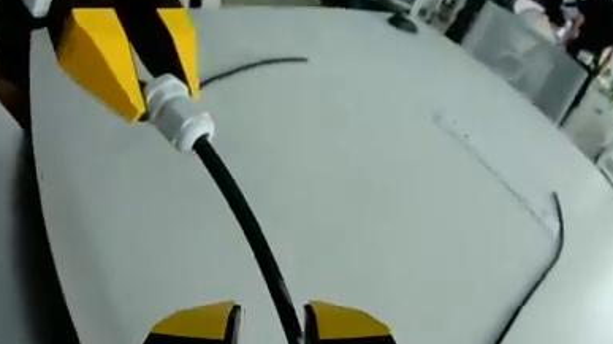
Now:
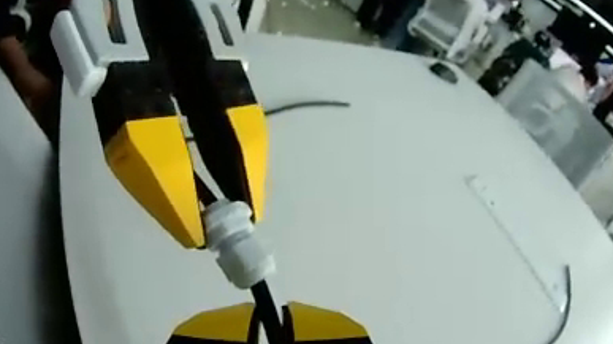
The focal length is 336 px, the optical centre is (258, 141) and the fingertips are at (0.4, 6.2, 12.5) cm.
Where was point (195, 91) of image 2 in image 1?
[129, 2]
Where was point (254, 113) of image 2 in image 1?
[182, 15]
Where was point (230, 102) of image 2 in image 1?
[159, 5]
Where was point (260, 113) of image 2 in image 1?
[188, 18]
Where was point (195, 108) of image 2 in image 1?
[130, 16]
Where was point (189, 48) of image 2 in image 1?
out of view
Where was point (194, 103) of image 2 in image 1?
[129, 13]
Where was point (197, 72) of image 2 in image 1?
out of view
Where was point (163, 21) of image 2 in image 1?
out of view
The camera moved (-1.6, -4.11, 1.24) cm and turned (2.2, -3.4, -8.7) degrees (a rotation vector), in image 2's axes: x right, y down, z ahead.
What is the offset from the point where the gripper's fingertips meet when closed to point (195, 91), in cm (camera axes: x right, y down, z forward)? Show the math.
Same point in image 1: (129, 2)
Lens distortion: too large to triangulate
Estimated depth ≈ 13.5 cm
Right of the camera = (x - centre x) · depth / focal length = (195 - 258) · 13.5 / 336 = -2.5 cm
Down from the camera = (y - centre y) · depth / focal length = (91 - 141) · 13.5 / 336 = -2.0 cm
From the fingertips = (right, down, depth) - fingertips = (-2.5, -2.0, 13.5) - (0.4, 6.2, 12.5) = (-2.9, -8.2, 1.0) cm
Would closing now pinch that exact spot? no
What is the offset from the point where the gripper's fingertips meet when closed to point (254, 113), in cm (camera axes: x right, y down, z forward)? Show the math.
Same point in image 1: (182, 15)
Lens distortion: too large to triangulate
Estimated depth ≈ 13.7 cm
Right of the camera = (x - centre x) · depth / focal length = (254 - 258) · 13.7 / 336 = -0.2 cm
Down from the camera = (y - centre y) · depth / focal length = (113 - 141) · 13.7 / 336 = -1.1 cm
From the fingertips = (right, down, depth) - fingertips = (-0.2, -1.1, 13.7) - (0.4, 6.2, 12.5) = (-0.6, -7.3, 1.2) cm
Would closing now pinch that exact spot? no
